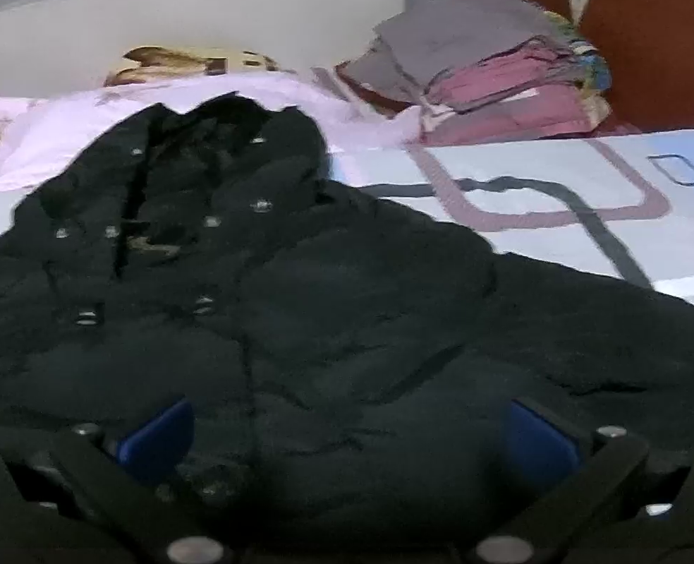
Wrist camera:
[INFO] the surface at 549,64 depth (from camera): 117.0 cm
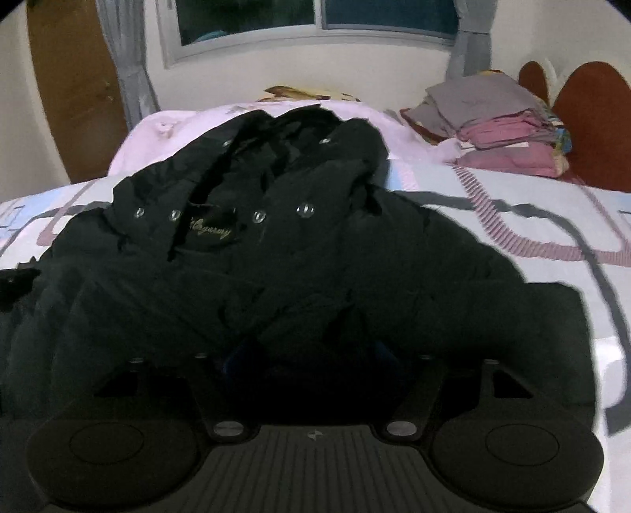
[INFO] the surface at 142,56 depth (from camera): 108.4 cm
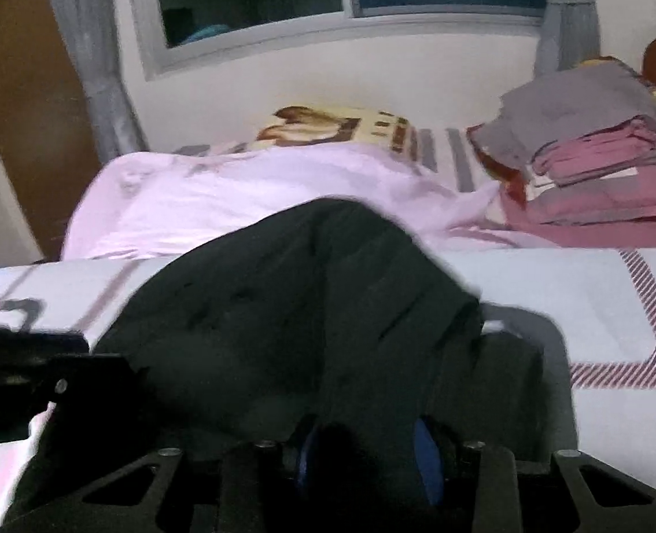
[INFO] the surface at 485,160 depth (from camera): 121.1 cm
